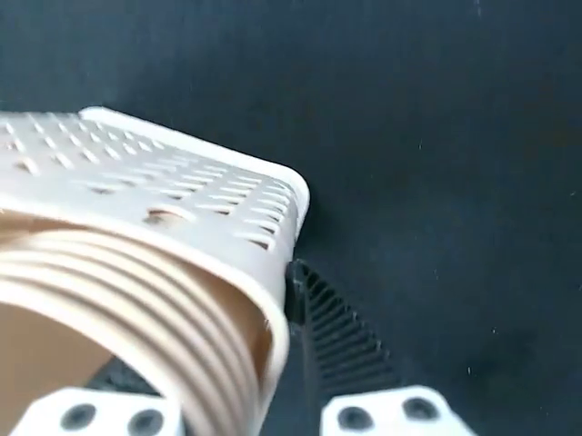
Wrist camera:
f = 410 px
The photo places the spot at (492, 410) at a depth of 27.3 centimetres.
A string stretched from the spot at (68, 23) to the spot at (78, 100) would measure 4.5 centimetres.
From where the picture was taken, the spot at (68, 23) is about 24.4 centimetres away.
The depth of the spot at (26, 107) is 25.0 centimetres.
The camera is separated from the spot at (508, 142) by 25.1 centimetres.
